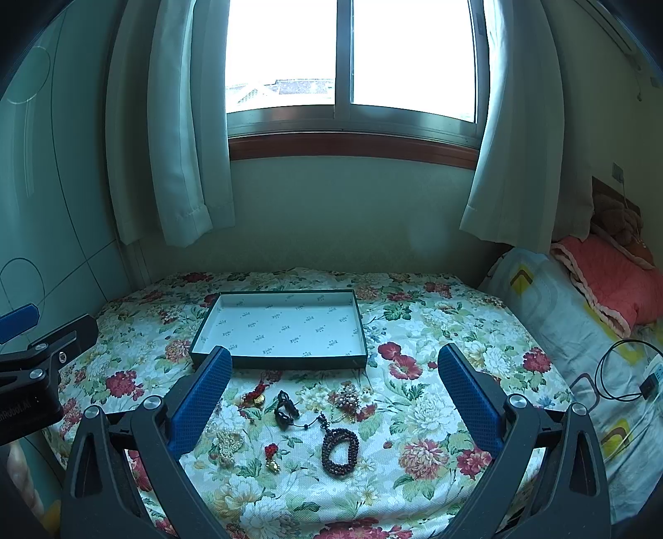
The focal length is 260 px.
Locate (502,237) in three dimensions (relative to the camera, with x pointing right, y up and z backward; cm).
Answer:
(49.7, 11.8, -62.9)

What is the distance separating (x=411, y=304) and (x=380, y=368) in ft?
0.743

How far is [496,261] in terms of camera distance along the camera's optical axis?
2.692 ft

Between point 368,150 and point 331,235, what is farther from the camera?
point 331,235

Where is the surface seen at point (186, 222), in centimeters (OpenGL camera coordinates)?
(-37.0, 13.9, -55.2)

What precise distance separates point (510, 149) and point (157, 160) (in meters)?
0.896

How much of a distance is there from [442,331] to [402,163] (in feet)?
1.614

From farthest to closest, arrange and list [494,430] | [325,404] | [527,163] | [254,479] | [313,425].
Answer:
[527,163], [325,404], [313,425], [254,479], [494,430]

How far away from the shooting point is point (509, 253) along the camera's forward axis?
2.301 ft

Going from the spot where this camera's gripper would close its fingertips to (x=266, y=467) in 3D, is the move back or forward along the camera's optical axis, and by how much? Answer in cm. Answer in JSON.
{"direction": "forward", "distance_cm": 13.8}

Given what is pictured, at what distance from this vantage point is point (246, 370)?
1.385 feet

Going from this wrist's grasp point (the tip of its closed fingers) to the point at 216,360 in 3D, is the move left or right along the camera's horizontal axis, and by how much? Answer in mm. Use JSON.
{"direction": "left", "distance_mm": 53}

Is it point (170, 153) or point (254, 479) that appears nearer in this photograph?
point (254, 479)

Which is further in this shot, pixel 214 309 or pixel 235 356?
pixel 214 309

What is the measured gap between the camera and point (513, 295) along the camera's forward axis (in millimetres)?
644

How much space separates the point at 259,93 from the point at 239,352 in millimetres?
814

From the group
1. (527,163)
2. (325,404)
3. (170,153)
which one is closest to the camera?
(325,404)

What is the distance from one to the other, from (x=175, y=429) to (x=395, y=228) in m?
0.795

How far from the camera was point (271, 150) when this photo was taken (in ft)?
2.149

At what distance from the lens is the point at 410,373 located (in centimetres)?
42.0

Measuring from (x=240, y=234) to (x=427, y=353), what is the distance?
0.642 metres

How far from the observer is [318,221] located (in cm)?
76.8

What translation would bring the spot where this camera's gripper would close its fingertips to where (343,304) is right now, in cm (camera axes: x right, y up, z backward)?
(2.1, -2.7, -47.3)

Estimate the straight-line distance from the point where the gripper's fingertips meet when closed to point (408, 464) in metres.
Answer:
0.280

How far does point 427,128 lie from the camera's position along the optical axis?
2.371 feet

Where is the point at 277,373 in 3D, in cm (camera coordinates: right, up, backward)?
(-10.0, -16.9, -42.1)

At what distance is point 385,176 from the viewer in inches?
27.93
